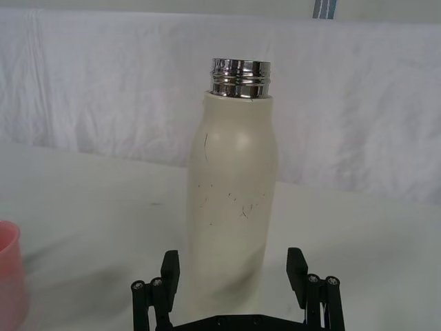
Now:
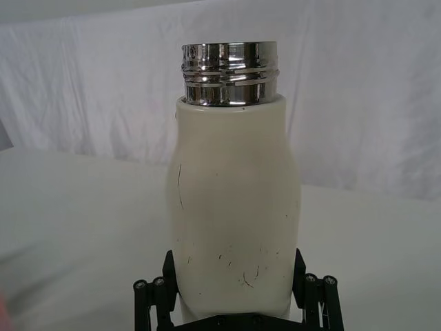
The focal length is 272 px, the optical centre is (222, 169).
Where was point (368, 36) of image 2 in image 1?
[314, 60]
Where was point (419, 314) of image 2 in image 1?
[347, 262]
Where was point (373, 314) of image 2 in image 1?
[317, 264]
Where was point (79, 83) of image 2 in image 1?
[45, 75]
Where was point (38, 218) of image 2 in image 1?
[11, 203]
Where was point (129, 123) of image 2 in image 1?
[98, 119]
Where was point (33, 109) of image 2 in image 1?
out of view
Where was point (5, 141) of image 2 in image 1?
out of view
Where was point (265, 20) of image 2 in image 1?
[233, 38]
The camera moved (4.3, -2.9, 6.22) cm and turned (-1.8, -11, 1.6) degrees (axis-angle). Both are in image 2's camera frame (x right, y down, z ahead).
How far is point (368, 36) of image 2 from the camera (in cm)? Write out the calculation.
Same point in image 1: (314, 60)
Lens distortion: small
With the camera's turn undone = (314, 60) rotated by (1.8, 11, -1.6) degrees = (375, 36)
Shift in x = 375 − 368 = 7 px, too small to triangulate
Depth ≈ 41.0 cm
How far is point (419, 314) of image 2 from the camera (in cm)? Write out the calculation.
Same point in image 1: (347, 262)
Lens distortion: small
With the camera's turn undone = (347, 262) rotated by (1.8, 11, -1.6) degrees = (418, 258)
Shift in y = 258 − 314 = -56 px
Pixels from centre = 258 − 169 = 89 px
Depth = (focal length × move down − pixels from centre × move ahead) ÷ shift = (272 × (-2.9) − 89 × 6.22) ÷ (-56) = (-788.8 − 553.58) ÷ (-56) = -1342.38 ÷ (-56) = 24.0 cm
